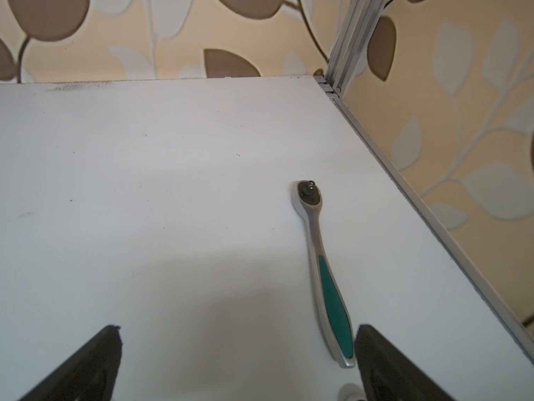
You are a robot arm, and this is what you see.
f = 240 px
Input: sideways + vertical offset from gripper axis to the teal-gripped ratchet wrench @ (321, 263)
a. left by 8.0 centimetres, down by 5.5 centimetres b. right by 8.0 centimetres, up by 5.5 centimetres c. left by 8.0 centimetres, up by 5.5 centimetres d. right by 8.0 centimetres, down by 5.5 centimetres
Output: d.
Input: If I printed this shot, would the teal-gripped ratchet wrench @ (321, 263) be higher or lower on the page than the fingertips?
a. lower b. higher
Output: b.
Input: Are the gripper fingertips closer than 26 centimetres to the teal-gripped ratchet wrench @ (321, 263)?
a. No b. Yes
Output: b.
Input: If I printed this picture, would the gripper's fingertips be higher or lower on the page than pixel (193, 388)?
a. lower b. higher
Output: b.
